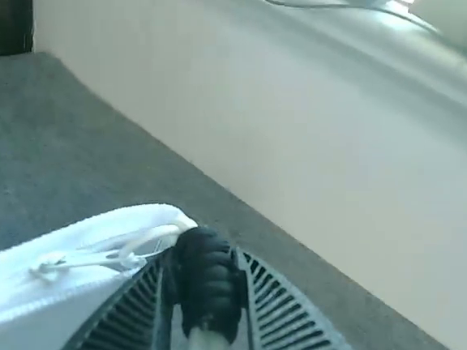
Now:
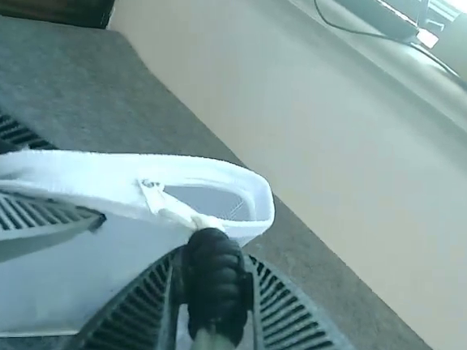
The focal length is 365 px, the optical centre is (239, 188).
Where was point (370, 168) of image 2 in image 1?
[324, 130]
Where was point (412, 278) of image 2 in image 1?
[398, 243]
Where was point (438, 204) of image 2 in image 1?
[410, 156]
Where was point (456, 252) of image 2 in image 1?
[442, 206]
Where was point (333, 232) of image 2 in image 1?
[300, 210]
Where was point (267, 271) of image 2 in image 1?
on the gripper
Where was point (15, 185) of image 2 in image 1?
out of view
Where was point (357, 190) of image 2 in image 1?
[316, 159]
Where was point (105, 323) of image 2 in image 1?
on the gripper
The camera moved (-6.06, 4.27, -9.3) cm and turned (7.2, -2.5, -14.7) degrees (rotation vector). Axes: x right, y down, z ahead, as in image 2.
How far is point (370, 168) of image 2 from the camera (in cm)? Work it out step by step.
In image 1: (324, 130)
Lens distortion: small
Without the rotation = (324, 130) rotated by (-7.2, 2.5, 14.7) degrees = (346, 201)
Disparity in y = 201 − 168 = 33 px
Pixels from centre = 201 − 188 = 13 px
Depth = (focal length × move down − pixels from centre × move ahead) / disparity = (365 × 4.27 − 13 × (-9.3)) / 33 = (1558.55 − (-120.9)) / 33 = 1679.45 / 33 = 50.9 cm
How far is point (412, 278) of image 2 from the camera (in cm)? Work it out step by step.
In image 1: (398, 243)
Lens distortion: small
Without the rotation = (398, 243) rotated by (-7.2, 2.5, 14.7) degrees = (397, 336)
Disparity in y = 336 − 278 = 58 px
Pixels from centre = 336 − 188 = 148 px
Depth = (focal length × move down − pixels from centre × move ahead) / disparity = (365 × 4.27 − 148 × (-9.3)) / 58 = (1558.55 − (-1376.4)) / 58 = 2934.95 / 58 = 50.6 cm
